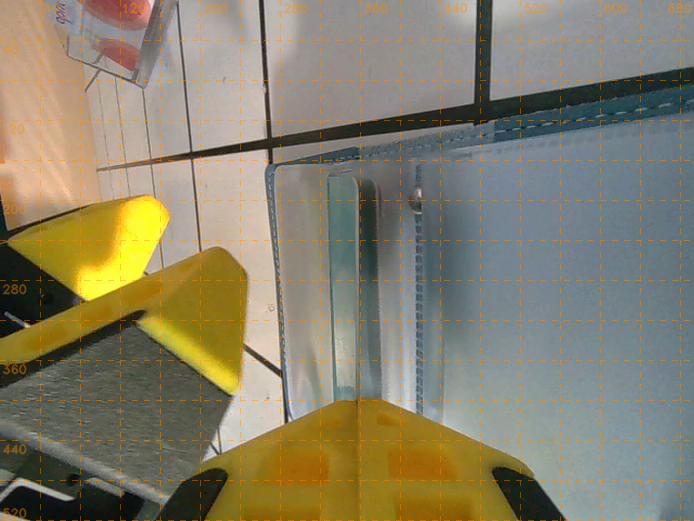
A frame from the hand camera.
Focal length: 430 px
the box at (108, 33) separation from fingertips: 28.6 centimeters
